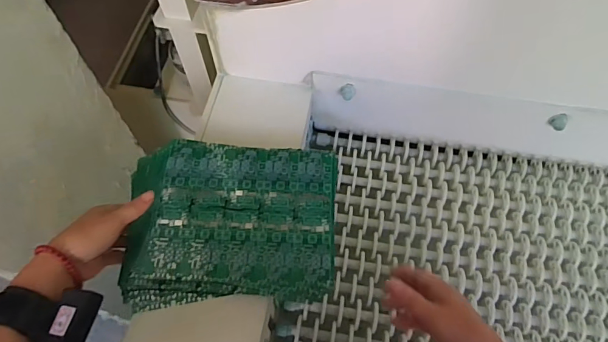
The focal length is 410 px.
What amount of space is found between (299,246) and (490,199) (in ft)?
1.15

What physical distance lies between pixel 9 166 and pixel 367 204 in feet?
1.68

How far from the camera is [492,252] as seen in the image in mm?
617

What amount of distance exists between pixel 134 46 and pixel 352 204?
769mm

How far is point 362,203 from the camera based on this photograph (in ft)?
2.14

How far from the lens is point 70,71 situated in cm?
65.1

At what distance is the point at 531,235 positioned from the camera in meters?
0.63

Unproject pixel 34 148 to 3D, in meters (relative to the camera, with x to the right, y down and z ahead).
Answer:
(-0.391, -0.032, 0.599)

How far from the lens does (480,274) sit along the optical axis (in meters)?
0.59

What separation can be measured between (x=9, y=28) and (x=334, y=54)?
42.8 cm

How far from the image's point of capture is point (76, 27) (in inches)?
90.56

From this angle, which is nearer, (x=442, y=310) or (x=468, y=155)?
(x=442, y=310)

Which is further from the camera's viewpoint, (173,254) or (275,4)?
(275,4)

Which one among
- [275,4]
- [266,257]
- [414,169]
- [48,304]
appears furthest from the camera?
[414,169]

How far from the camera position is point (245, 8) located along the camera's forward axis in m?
0.52

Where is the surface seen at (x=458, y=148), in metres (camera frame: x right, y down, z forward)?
(0.267, -0.039, 0.710)

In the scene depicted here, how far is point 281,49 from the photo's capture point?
22.89 inches

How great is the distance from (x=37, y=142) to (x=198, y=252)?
12.87 inches

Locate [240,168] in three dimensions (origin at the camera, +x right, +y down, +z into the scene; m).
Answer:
(-0.081, -0.003, 0.523)

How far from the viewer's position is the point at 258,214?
0.50 meters

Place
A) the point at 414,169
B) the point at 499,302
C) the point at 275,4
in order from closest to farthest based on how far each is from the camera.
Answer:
the point at 275,4 → the point at 499,302 → the point at 414,169

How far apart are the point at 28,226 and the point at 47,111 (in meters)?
0.17

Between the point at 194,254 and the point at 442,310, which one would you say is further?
the point at 194,254
